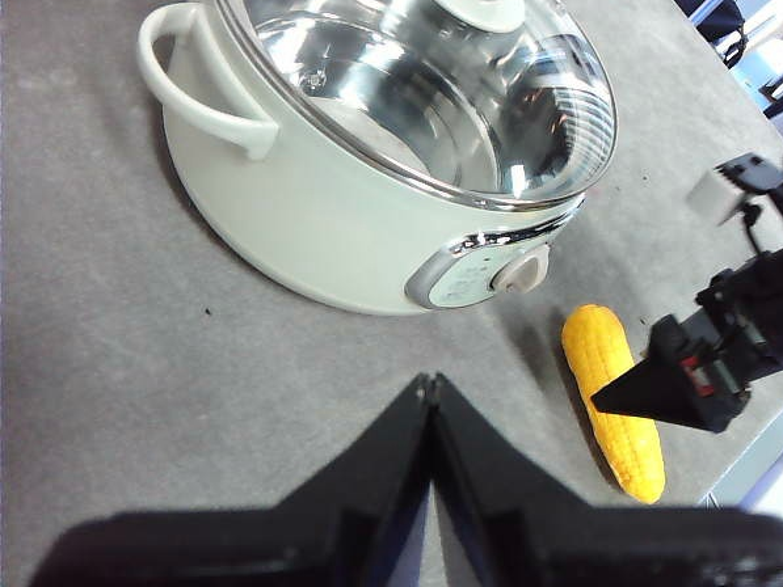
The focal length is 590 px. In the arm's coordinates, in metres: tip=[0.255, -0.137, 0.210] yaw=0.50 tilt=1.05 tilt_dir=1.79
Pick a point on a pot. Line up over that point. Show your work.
Pot: pixel (328, 207)
Where the gripper would land: (242, 559)
Gap right in the image: about -0.008 m (measured in the arm's xy plane; from this camera angle, the point appears right of the landing spot)
Gap up in the image: about 0.130 m
Image right, in the arm's axes = (cos(yaw), sin(yaw)) = (cos(0.50), sin(0.50)) = (0.878, 0.479)
Image up, in the arm's axes = (-sin(yaw), cos(yaw)) = (-0.479, 0.878)
Move = gap right * image right + gap up * image up = -0.008 * (0.878, 0.479) + 0.130 * (-0.479, 0.878) = (-0.069, 0.110) m
Target = tip + move = (0.255, -0.137) + (-0.069, 0.110) = (0.186, -0.027) m
Distance to move = sqrt((-0.069)^2 + 0.110^2) = 0.130 m
Lined up before moving (within 0.02 m)? 0.130 >= 0.02, so no
